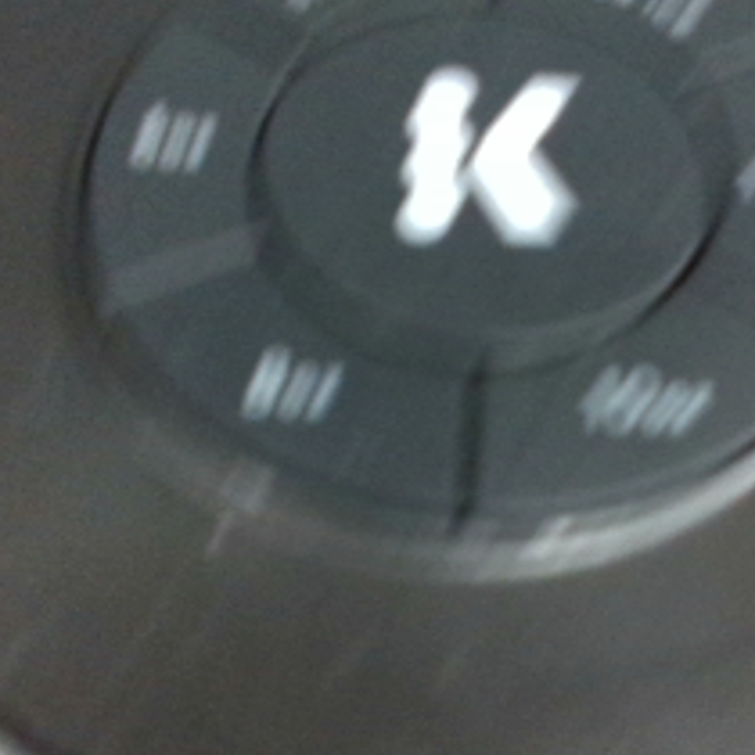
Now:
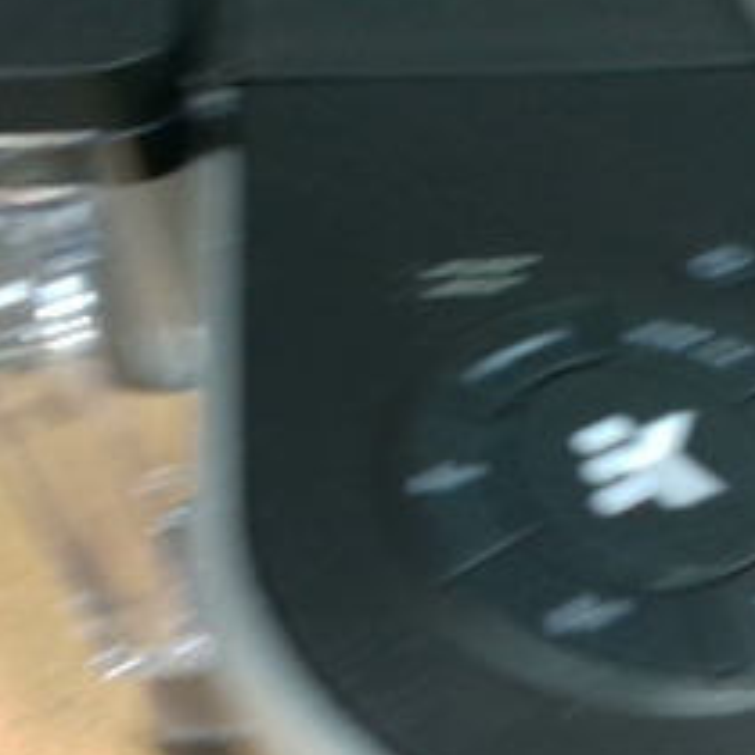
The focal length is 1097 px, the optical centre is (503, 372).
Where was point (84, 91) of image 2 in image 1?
out of view
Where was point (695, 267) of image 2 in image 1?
out of view
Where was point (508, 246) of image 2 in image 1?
out of view
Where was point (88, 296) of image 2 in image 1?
out of view
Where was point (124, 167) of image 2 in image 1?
out of view
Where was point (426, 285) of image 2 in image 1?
out of view
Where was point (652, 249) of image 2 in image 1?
out of view
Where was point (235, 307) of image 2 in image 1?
out of view
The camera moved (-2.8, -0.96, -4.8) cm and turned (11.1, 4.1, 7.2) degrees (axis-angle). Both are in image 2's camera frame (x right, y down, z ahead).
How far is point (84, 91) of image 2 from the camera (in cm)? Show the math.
Match in image 1: out of view, so can't triangulate
Estimated depth ≈ 21.8 cm
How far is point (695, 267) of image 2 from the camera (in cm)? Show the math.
Match in image 1: out of view, so can't triangulate
Estimated depth ≈ 17.5 cm
